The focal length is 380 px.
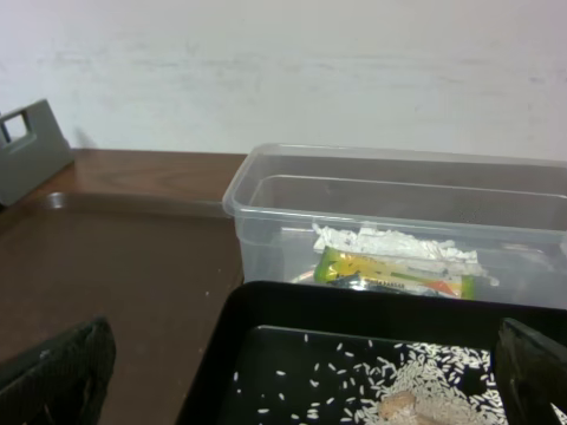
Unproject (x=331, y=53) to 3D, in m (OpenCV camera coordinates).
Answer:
(0.068, -0.225, 0.539)

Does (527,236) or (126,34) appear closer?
(527,236)

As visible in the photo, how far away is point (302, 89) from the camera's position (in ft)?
1.871

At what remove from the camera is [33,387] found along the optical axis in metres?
0.068

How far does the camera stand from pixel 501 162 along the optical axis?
360 millimetres

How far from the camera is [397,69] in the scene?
54.0 centimetres

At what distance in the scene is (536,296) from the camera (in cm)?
29.9

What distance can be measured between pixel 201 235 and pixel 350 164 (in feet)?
0.596

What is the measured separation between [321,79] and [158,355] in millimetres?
431

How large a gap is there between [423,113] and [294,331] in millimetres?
406

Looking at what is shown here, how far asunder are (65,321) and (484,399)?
0.335 m

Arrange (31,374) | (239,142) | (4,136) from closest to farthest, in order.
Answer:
(31,374)
(4,136)
(239,142)

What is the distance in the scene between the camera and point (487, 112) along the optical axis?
555mm

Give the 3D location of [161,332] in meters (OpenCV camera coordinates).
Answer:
(-0.099, 0.097, 0.314)

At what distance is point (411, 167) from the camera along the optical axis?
0.375 meters

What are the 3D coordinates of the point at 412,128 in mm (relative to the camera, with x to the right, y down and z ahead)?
(199, -130, 580)

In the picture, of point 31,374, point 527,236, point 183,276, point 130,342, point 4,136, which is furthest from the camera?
point 4,136

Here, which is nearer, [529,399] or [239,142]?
[529,399]

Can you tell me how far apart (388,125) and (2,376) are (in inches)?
22.88

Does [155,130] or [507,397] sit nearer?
[507,397]

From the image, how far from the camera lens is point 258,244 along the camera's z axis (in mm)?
295

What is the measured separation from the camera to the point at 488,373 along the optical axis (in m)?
0.084

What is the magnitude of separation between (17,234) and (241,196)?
0.291 meters
